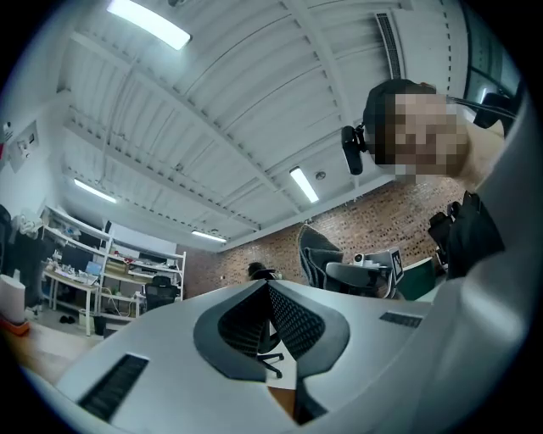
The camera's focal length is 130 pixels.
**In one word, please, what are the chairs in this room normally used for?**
Sitting

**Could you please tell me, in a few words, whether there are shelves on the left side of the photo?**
Yes, there are shelves.

**camera to the white ceiling seen at (254, 101) distance pls
Answer in a sentence.**
The white ceiling seen at (254, 101) has a depth from the camera of 1.41m.

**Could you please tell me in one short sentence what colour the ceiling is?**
The ceiling is white.

